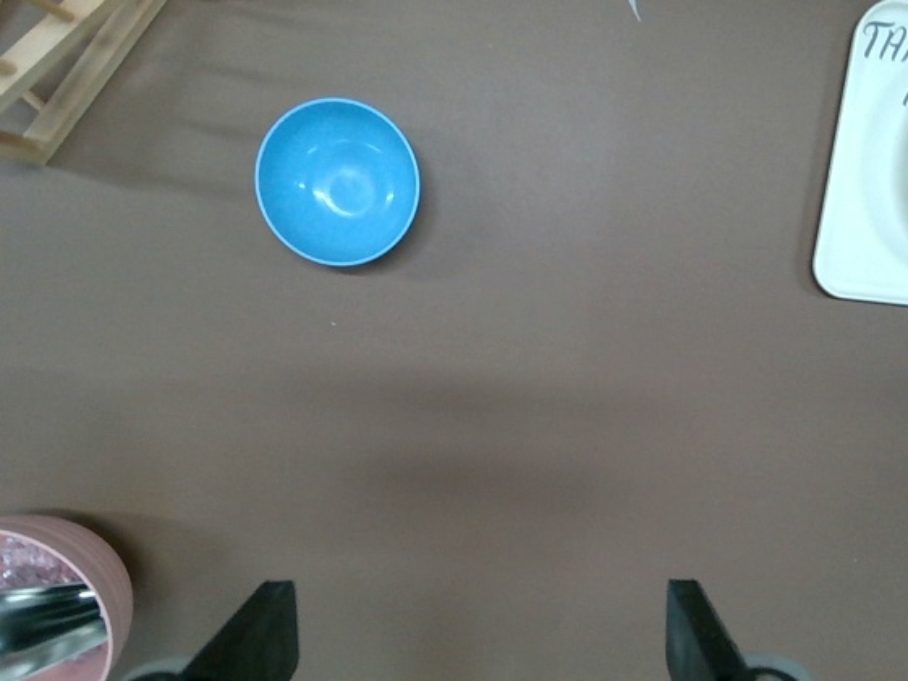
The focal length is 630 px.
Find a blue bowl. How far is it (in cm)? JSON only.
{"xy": [335, 167], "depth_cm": 54.9}
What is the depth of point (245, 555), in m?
0.624
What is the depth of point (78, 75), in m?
0.526
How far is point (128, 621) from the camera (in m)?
0.572
